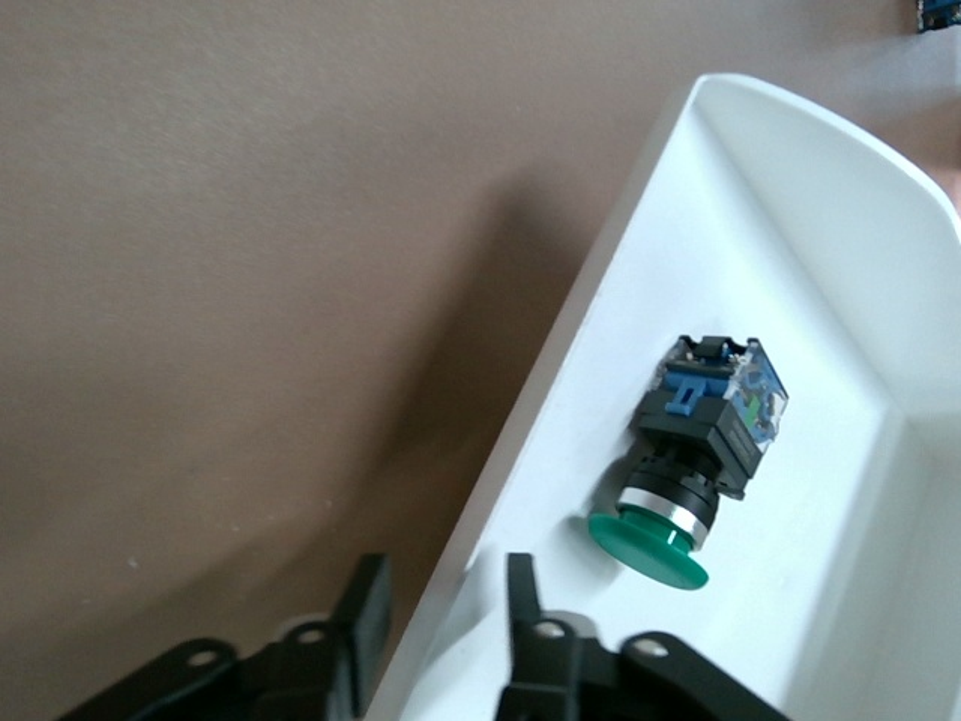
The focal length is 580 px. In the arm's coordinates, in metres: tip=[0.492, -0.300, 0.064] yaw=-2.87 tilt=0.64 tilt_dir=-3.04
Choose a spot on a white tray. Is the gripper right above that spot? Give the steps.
White tray: at (766, 221)
Where the gripper would land: (448, 587)
Gap right in the image ≈ 0.138 m
Gap up in the image ≈ 0.103 m
Image right, in the arm's axes = (cos(yaw), sin(yaw)) = (cos(-2.87), sin(-2.87)) = (-0.963, -0.268)
Image up, in the arm's axes = (-sin(yaw), cos(yaw)) = (0.268, -0.963)
Move = gap right × image right + gap up × image up = 0.138 × (-0.963, -0.268) + 0.103 × (0.268, -0.963) = (-0.105, -0.136) m
New position = tip + move = (0.492, -0.300) + (-0.105, -0.136) = (0.387, -0.436) m
Distance to move = √((-0.105)² + (-0.136)²) = 0.172 m
Lined up (within 0.02 m)? 0.172 ≥ 0.02, so no
